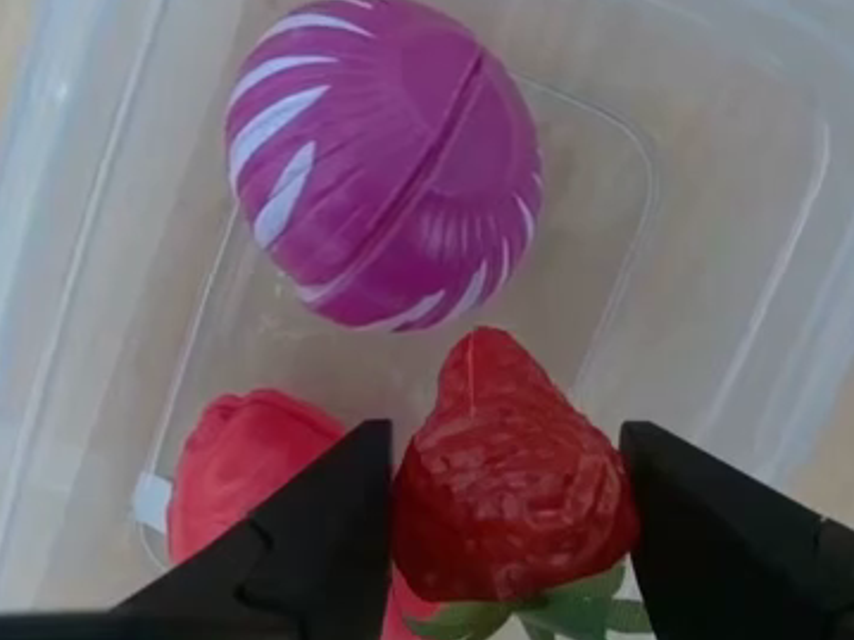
> Treating the picture as a map oriented with south at the top, which is further south: the strawberry @ (515, 488) or the tupperware?
The tupperware
> From the viewpoint of someone looking out from the camera, is the tupperware on their left or right?
Right
> If the strawberry @ (515, 488) drifted to the right in the image and the magenta ball didn't move, would the two get closer horizontally?
No
> Approaching the tupperware to sweep it apart from the strawberry @ (515, 488): come at it from the left or right, in camera terms?
Left
> If a lamp at the camera lit two equally pale objects, which would get more light, the strawberry @ (515, 488) or the tupperware?
The strawberry
